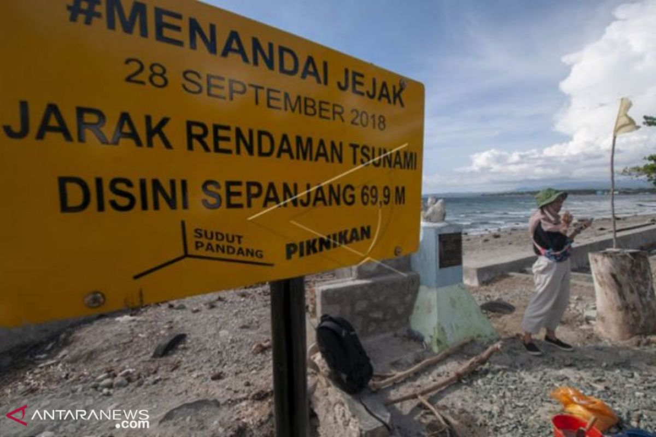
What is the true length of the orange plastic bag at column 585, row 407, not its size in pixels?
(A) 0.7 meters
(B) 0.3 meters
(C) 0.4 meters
(C)

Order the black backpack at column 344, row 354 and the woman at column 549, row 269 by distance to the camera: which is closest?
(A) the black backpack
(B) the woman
(A)

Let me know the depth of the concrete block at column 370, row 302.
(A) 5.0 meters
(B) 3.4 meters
(B)

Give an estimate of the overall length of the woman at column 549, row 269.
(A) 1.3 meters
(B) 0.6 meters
(A)

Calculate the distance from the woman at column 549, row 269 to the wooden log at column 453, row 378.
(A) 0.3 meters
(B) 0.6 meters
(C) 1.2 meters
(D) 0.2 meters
(C)

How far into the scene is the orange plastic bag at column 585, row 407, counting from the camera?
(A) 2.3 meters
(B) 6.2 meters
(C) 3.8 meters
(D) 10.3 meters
(A)

